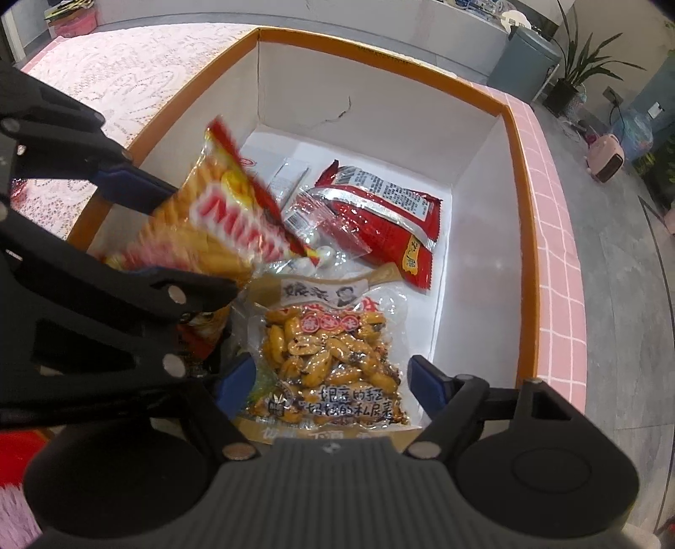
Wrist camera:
Of the surface at (x=156, y=235) and the surface at (x=257, y=157), which lies nearer to the camera?
1: the surface at (x=156, y=235)
2: the surface at (x=257, y=157)
1: the surface at (x=156, y=235)
Say the depth of the surface at (x=296, y=199).
1: 0.235 m
2: 0.476 m
3: 0.964 m
1: 0.235 m
distance from camera to the surface at (x=299, y=279)?
1: 0.292 m
2: 0.062 m
3: 0.174 m
4: 0.104 m
3: 0.174 m
Between the surface at (x=277, y=161) and the surface at (x=179, y=50), which is further from where the shot was taken?
1: the surface at (x=179, y=50)
2: the surface at (x=277, y=161)
1: the surface at (x=179, y=50)
Let me know the depth of the surface at (x=370, y=190).
1: 0.233 m
2: 0.105 m
3: 0.071 m
4: 0.156 m
1: 0.233 m
Estimate the real-world distance between the surface at (x=179, y=50) and the surface at (x=370, y=190).
1: 0.561 m
2: 0.388 m
2: 0.388 m
